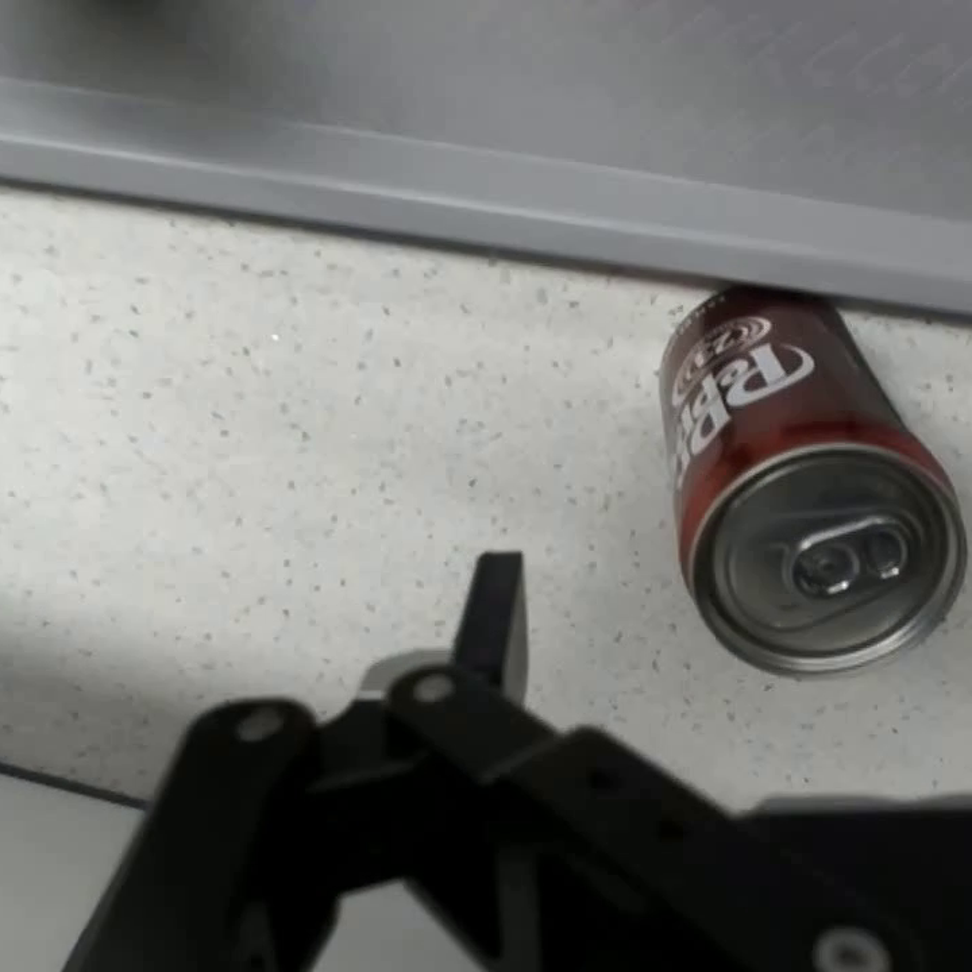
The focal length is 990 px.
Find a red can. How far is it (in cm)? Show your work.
Position in the image: (814, 471)
Edge pixels: (673, 494), (937, 461)
Size in pixels = √((937 - 673)² + (494 - 461)²) = 266 px
Real size ≈ 5.2 cm
Distance from the camera = focal length × real size / size in pixels = 990 × 5.2 / 266 = 19.4 cm
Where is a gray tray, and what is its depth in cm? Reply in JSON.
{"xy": [542, 203], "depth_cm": 25.0}
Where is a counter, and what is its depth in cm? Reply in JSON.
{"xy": [273, 405], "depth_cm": 29.1}
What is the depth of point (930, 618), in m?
0.198
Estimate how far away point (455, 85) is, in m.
0.248
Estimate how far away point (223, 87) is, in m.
0.249
